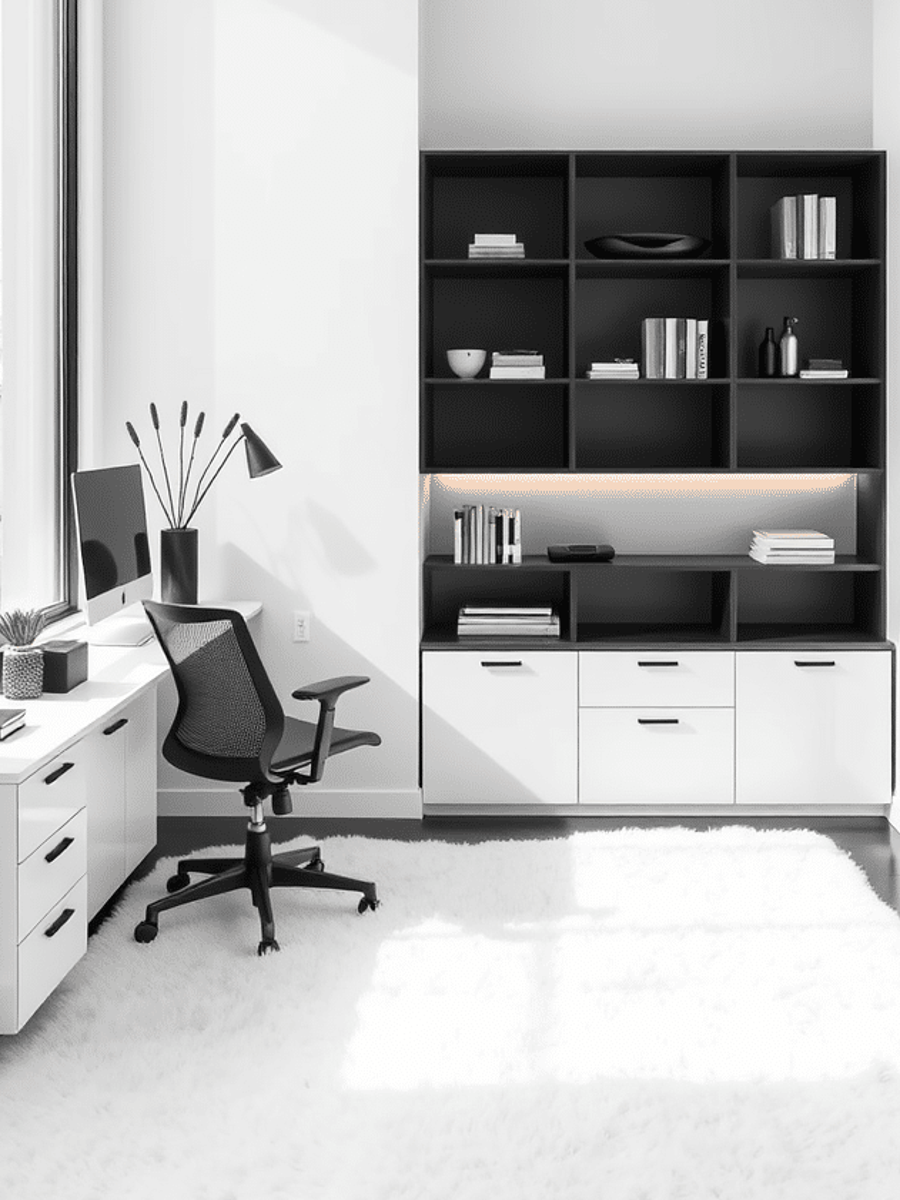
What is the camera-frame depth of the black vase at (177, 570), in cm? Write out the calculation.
Opposite edges: (179, 528), (179, 603)
True span across the line of sight ≈ 25.6 cm
Span in pixels = 603 − 528 = 75 px
Focal length ≈ 1380 px
Distance from the camera = focal length × true span ÷ span in pixels = 1380 × 25.6 ÷ 75 = 471.0 cm
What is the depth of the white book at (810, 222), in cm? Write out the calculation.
Opposite edges: (809, 193), (809, 259)
True span across the line of sight ≈ 23.8 cm
Span in pixels = 259 − 193 = 66 px
Distance from the camera = focal length × true span ÷ span in pixels = 1380 × 23.8 ÷ 66 = 497.6 cm
